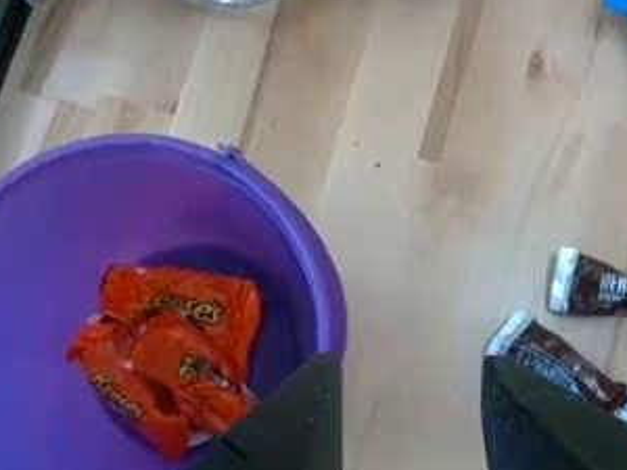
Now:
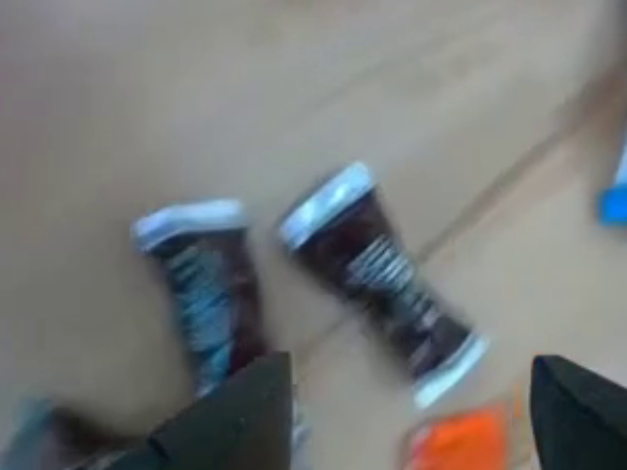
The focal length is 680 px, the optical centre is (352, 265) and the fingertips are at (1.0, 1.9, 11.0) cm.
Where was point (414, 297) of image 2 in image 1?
out of view
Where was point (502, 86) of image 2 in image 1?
[601, 141]
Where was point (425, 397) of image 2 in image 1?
out of view
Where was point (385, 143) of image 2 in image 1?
[566, 222]
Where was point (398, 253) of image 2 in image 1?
[617, 274]
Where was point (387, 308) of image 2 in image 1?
out of view
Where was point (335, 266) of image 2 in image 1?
[592, 302]
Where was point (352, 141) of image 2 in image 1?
[549, 235]
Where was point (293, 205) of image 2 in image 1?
[547, 291]
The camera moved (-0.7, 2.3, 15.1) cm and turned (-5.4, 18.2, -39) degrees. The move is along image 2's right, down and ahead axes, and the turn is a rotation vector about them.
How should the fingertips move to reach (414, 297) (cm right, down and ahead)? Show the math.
In image 1: out of view, so can't triangulate
Depth ≈ 20.6 cm
Right of the camera = (x - centre x) · depth / focal length = (414 - 352) · 20.6 / 680 = 1.9 cm
Down from the camera = (y - centre y) · depth / focal length = (297 - 265) · 20.6 / 680 = 1.0 cm
From the fingertips = (right, down, depth) - fingertips = (1.9, 1.0, 20.6) - (1.0, 1.9, 11.0) = (0.9, -0.9, 9.6) cm
Between the fingers? no
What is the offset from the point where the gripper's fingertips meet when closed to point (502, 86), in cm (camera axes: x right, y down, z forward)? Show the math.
In image 1: (601, 141)
Lens distortion: small
Corrected for the turn = (601, 141) rotated by (5.4, -18.2, 39) degrees = (432, 196)
Parallax in y = 196 - 86 = 110 px
Pixels from centre = 196 - 265 = -69 px
Depth = (focal length · move down - pixels from centre · move ahead) / parallax = (680 · 2.3 - (-69) · 15.1) / 110 = (1564 - (-1041.9)) / 110 = 2605.9 / 110 = 23.7 cm
Right of the camera = (x - centre x) · depth / focal length = (502 - 352) · 23.7 / 680 = 5.2 cm
Down from the camera = (y - centre y) · depth / focal length = (86 - 265) · 23.7 / 680 = -6.2 cm
From the fingertips = (right, down, depth) - fingertips = (5.2, -6.2, 23.7) - (1.0, 1.9, 11.0) = (4.2, -8.1, 12.7) cm
Between the fingers? no
